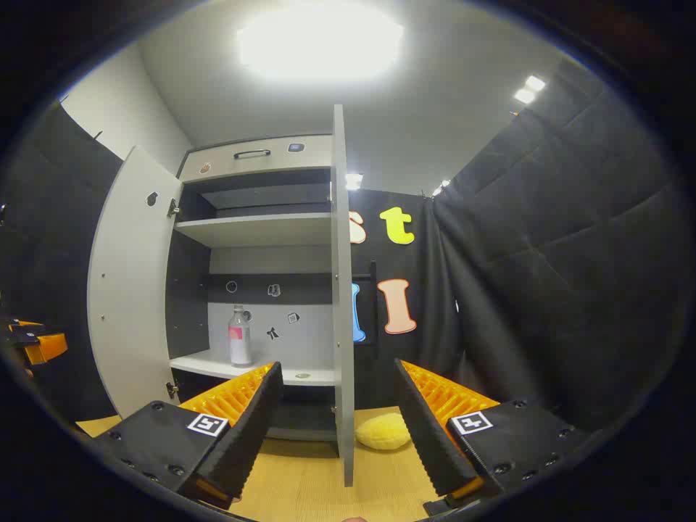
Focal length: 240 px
Q1. I need the depth offset of the spot at (494, 195) relative to the bottle at (238, 335), please. Report lengths in inches.
A1. Approx. 10.8 inches.

Q2. distance from camera to the spot at (218, 243)? Report lengths in inches.
A2. Approx. 31.3 inches.

Q3. How far away from the viewer does the spot at (507, 285) sit? Report lengths in inches.
A3. Approx. 31.5 inches.

